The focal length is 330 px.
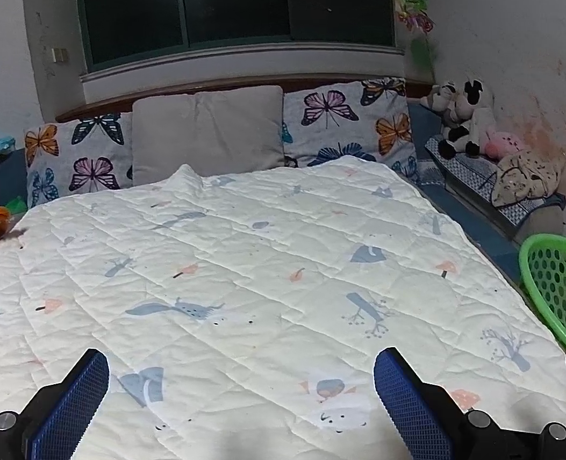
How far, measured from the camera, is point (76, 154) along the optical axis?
107.3 cm

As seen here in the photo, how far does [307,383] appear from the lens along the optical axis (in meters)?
0.237

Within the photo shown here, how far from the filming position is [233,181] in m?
0.603

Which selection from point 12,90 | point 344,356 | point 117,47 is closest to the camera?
point 344,356

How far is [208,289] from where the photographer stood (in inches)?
13.40

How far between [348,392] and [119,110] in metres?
1.327

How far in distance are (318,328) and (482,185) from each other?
1.113 meters

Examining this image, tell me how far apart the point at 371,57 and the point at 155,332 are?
6.931ft

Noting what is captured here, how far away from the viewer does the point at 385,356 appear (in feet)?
0.344

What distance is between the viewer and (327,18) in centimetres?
182.1

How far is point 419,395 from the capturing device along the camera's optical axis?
79 millimetres

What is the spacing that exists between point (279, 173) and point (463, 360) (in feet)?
1.563

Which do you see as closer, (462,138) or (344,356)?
(344,356)

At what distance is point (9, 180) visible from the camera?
1.168 metres

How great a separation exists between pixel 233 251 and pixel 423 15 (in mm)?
1517

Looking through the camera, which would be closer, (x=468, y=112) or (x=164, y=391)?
(x=164, y=391)

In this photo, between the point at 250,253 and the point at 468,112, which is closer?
the point at 250,253

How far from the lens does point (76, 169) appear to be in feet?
3.547

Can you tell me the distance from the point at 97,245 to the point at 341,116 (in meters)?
1.020

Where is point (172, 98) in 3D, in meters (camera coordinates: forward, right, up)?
(1.170, -0.411, 0.520)

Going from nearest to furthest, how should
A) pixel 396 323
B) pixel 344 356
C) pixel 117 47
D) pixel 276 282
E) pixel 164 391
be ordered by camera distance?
pixel 164 391, pixel 344 356, pixel 396 323, pixel 276 282, pixel 117 47

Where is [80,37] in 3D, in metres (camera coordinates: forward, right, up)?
(1.602, -1.247, 1.306)

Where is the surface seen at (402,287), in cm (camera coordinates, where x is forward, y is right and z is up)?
(33.3, 12.8, -5.9)
